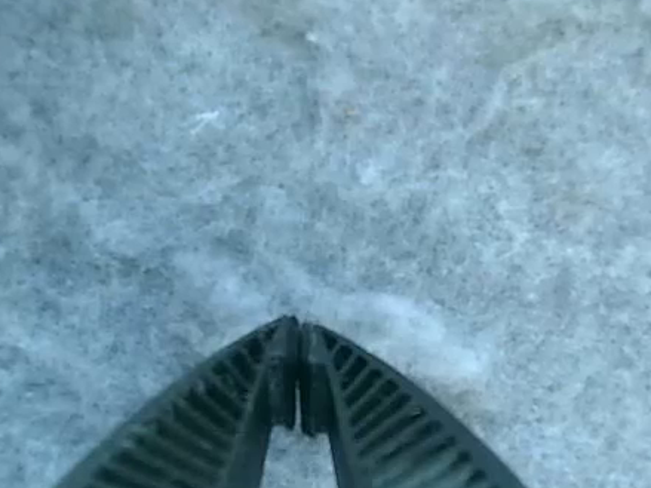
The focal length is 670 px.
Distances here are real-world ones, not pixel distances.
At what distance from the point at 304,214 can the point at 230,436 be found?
51 mm

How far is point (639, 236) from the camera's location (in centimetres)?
13.5

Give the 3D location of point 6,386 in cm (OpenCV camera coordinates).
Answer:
(-6.1, 2.7, 13.3)

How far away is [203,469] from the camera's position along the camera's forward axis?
0.296 ft

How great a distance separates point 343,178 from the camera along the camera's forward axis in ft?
0.445

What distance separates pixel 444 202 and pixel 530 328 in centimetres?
3.0

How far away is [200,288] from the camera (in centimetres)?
13.4

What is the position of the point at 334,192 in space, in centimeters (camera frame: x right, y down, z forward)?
(0.2, -1.1, 13.5)

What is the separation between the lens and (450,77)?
0.138 metres

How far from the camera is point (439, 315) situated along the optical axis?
0.437 ft

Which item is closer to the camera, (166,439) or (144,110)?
(166,439)

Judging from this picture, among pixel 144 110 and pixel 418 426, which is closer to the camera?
pixel 418 426

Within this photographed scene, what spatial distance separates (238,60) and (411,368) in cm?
7.2

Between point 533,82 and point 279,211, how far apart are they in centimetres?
6.0

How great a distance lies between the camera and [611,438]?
132mm

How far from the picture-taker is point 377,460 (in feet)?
0.299

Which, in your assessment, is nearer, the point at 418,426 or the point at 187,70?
the point at 418,426

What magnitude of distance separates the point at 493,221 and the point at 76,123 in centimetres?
8.7

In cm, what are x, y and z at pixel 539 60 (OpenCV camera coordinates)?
(4.5, -3.9, 13.9)

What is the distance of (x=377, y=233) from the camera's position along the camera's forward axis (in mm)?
135
